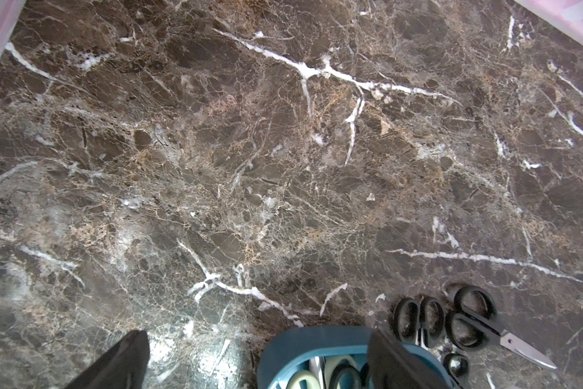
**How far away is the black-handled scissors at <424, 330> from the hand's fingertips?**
around 253 millimetres

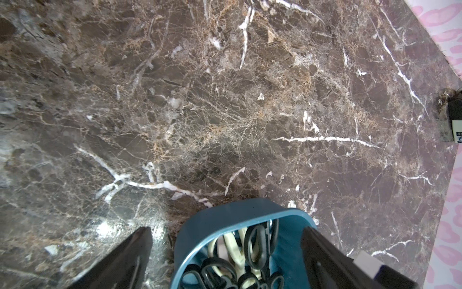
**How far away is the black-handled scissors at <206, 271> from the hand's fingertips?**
around 112 millimetres

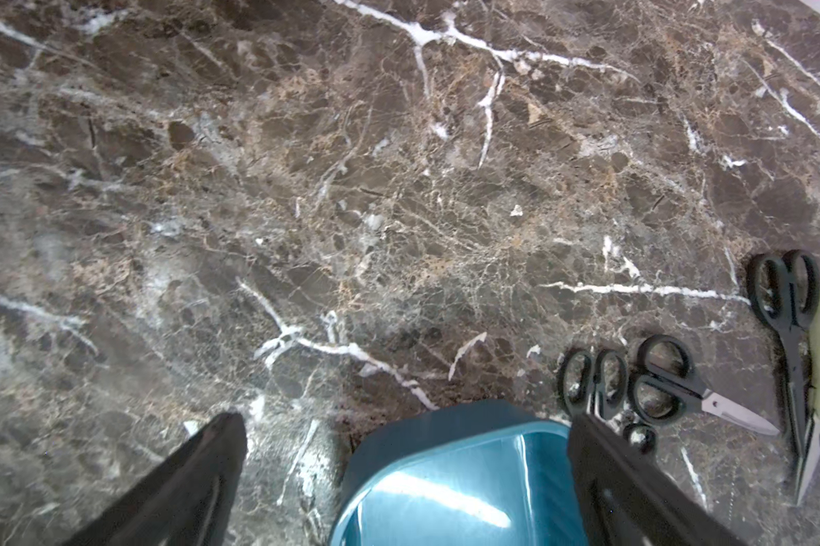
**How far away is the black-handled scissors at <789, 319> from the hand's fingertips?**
around 403 millimetres

